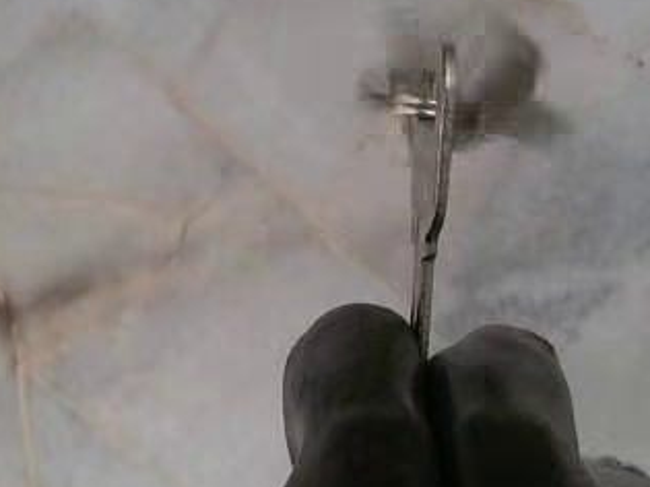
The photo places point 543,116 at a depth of 622 mm.
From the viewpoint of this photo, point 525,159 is 620 mm away.
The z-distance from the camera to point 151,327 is 631 mm.
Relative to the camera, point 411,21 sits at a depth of 633 mm.
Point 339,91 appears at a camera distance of 632 mm.
